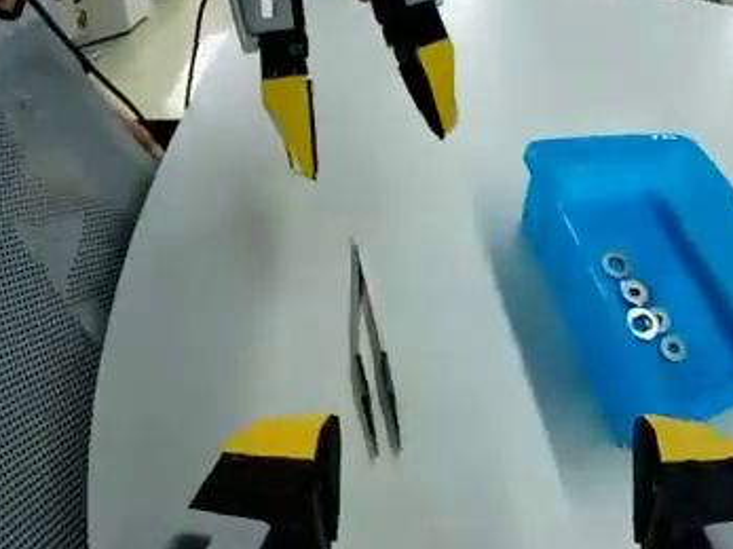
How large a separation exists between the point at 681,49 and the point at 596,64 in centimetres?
17.8

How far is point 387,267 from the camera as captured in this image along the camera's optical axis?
248mm

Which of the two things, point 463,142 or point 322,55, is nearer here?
point 463,142

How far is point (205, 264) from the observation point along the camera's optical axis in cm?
26.1

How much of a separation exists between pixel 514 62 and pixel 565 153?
218mm

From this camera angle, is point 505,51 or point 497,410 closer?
point 497,410

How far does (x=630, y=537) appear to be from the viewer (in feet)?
0.47

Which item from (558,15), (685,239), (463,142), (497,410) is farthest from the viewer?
(558,15)

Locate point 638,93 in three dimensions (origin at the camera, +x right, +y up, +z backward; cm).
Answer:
(25.4, 17.3, -34.4)

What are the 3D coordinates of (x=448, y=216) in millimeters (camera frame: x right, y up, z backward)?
(50, 35, -266)

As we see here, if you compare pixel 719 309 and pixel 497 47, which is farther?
pixel 497 47

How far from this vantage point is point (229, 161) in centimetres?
32.0

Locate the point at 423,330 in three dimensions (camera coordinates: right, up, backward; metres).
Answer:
(0.028, -0.028, -0.222)

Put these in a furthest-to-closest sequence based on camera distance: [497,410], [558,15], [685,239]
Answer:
[558,15]
[685,239]
[497,410]

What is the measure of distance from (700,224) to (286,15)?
0.26 meters

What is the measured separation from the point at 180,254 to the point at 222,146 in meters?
0.11

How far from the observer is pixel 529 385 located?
0.645ft

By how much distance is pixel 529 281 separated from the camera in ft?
0.76

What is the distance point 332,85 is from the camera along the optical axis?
1.228 feet

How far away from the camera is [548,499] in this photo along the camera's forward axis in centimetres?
16.3

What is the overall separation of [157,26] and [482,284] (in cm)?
337.6

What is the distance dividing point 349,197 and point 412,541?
0.20m

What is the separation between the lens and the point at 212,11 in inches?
103.09
